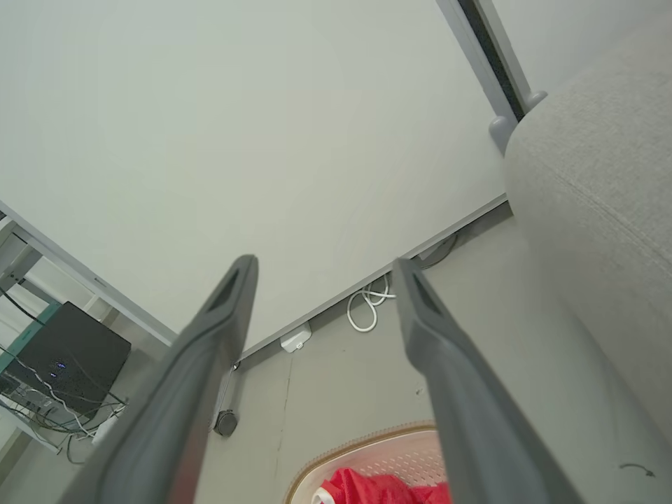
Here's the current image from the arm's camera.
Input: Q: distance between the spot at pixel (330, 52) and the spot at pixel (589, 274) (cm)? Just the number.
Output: 54.1
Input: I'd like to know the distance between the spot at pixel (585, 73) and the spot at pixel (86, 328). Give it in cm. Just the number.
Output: 230.4
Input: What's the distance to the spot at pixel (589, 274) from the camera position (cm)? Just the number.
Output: 28.9
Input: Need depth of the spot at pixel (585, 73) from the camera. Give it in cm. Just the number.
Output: 38.3
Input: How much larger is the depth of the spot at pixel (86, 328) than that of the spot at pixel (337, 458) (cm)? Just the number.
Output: 135.4
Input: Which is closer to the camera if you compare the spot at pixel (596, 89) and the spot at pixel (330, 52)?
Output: spot at pixel (596, 89)
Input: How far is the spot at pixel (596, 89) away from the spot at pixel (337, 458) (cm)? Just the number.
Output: 54.6
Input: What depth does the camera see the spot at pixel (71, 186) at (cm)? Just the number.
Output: 71.6
